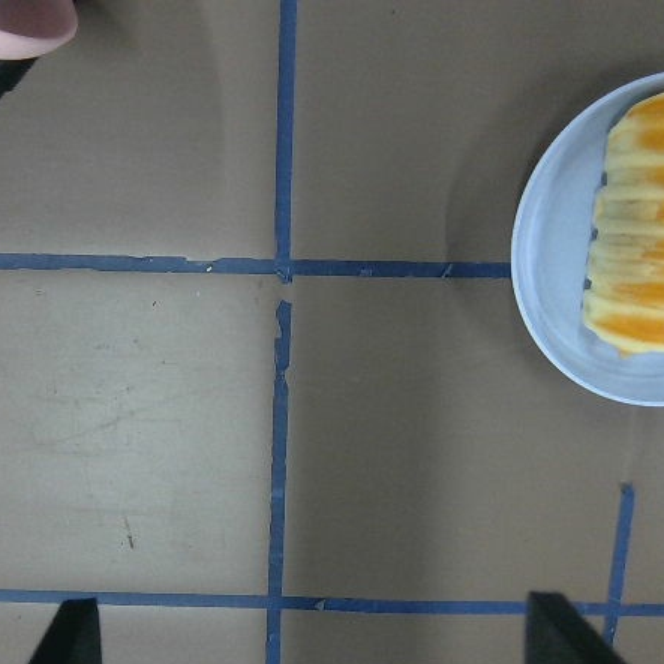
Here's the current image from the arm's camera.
<question>Tell me the gap between the fingertips and the plate at column 553, row 218.</question>
<answer>About 35.2 cm</answer>
<question>how much to nudge the hand left or right for the bread at column 657, row 203</question>
<answer>Right by 21.2 cm</answer>
<question>The bread at column 657, row 203 — how far ahead of the fingertips along the approach axis?</question>
<answer>About 24.5 cm</answer>
